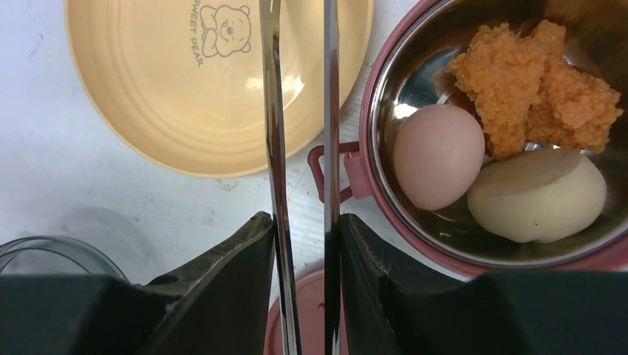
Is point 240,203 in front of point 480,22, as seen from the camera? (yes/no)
No
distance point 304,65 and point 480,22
About 10.3 centimetres
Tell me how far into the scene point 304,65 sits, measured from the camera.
About 20.8 centimetres
